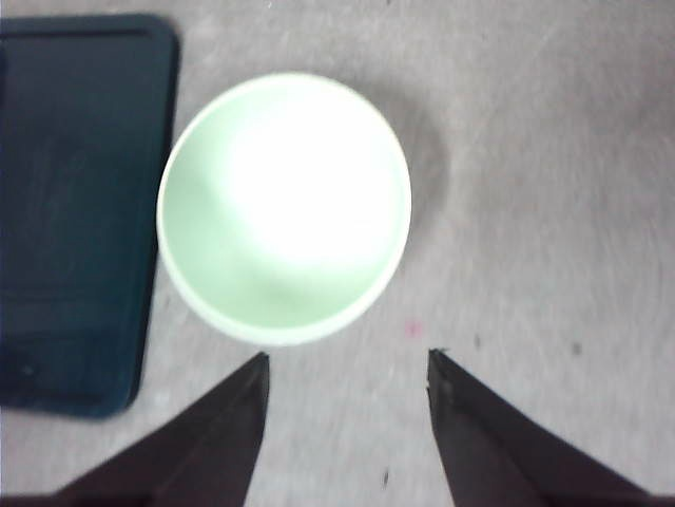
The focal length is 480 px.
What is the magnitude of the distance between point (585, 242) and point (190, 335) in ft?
0.803

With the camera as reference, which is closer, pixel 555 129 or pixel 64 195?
pixel 555 129

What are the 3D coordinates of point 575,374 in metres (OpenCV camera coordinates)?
(0.127, 0.068, 0.266)

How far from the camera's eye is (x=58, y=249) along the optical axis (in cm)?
32.0

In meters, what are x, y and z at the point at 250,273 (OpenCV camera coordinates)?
(-0.061, 0.013, 0.302)

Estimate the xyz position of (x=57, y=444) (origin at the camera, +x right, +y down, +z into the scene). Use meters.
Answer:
(-0.188, 0.125, 0.312)

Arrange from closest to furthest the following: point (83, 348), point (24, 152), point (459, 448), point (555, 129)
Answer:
point (459, 448)
point (555, 129)
point (83, 348)
point (24, 152)

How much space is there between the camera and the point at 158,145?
312mm

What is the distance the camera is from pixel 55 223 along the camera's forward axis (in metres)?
0.322

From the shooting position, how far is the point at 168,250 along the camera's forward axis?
25.5 cm

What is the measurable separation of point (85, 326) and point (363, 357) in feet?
0.597

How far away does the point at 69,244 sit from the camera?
319mm

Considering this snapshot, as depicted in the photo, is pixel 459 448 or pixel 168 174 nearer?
pixel 459 448

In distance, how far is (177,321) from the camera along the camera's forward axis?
1.008 feet

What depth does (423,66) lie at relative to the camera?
296mm

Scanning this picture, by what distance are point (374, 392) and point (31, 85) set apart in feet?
1.039

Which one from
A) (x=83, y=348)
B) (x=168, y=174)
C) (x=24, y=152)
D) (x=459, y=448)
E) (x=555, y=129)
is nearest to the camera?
(x=459, y=448)

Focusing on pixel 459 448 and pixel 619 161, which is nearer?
pixel 459 448

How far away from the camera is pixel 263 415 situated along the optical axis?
115 mm

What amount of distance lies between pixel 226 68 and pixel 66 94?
11.5 cm

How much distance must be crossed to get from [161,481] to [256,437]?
0.136ft

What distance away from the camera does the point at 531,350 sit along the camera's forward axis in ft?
0.889

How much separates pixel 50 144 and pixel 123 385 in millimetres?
172
